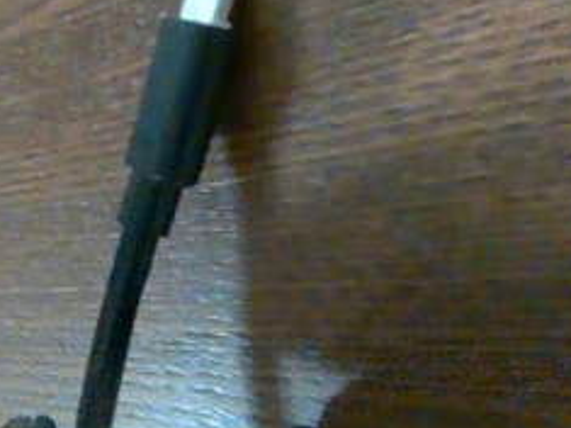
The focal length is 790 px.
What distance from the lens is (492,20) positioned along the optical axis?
0.080 meters

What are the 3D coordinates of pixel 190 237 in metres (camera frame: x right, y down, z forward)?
(-0.013, 0.003, 0.107)

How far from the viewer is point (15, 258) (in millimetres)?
129

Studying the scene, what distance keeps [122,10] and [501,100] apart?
52 millimetres

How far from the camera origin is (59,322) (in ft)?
0.413

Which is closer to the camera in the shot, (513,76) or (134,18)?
(513,76)

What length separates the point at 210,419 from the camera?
11.2cm

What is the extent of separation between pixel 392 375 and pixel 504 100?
1.33 inches

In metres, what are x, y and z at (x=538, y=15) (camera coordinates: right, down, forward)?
(0.024, -0.019, 0.078)

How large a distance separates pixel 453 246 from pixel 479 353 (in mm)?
12

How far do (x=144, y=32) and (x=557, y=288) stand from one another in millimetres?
59

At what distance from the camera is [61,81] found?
0.114m

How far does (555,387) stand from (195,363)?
1.87 inches

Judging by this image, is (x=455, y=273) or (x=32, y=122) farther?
(x=32, y=122)

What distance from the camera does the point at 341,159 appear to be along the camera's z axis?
9.2 cm

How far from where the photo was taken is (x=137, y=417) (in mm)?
120

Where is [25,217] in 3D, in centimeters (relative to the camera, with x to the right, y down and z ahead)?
(-4.3, 0.1, 12.5)

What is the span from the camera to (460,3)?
8.1 cm

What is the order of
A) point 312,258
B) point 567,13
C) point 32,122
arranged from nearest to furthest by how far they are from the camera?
point 567,13 < point 312,258 < point 32,122

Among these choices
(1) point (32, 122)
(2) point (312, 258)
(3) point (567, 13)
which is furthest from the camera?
(1) point (32, 122)

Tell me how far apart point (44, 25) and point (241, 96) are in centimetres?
3.7

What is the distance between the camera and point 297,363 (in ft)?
0.334
